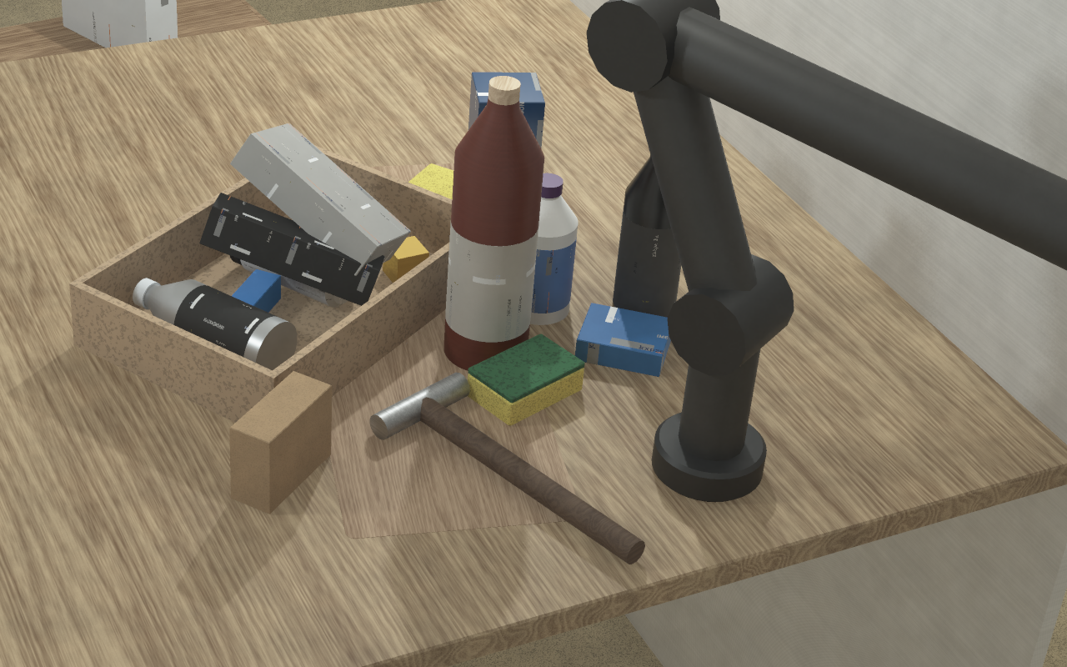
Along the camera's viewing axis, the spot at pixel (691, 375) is 5.9 feet out.
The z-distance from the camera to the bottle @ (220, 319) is 6.2 feet.
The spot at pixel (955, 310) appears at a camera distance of 6.8 feet.
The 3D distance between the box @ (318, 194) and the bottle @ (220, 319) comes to 0.5 feet.
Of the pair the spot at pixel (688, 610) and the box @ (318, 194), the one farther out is the spot at pixel (688, 610).
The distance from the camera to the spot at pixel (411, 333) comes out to 6.6 feet.
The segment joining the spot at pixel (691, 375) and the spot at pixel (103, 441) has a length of 1.8 feet.
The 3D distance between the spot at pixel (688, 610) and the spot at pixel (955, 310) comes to 2.8 feet.
